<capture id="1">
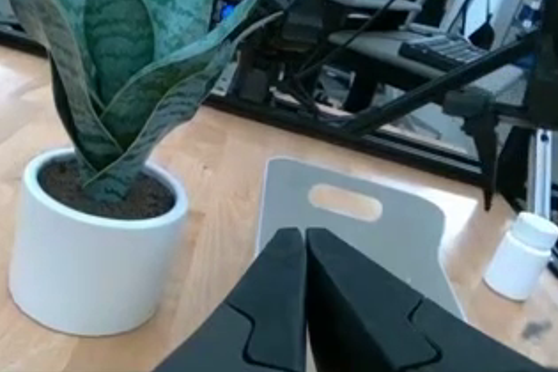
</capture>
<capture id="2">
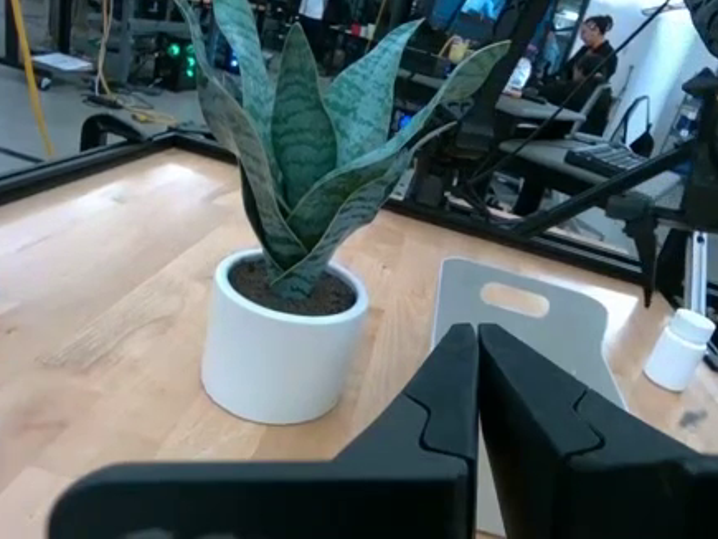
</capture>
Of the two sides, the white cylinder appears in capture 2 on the right.
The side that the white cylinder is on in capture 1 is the right.
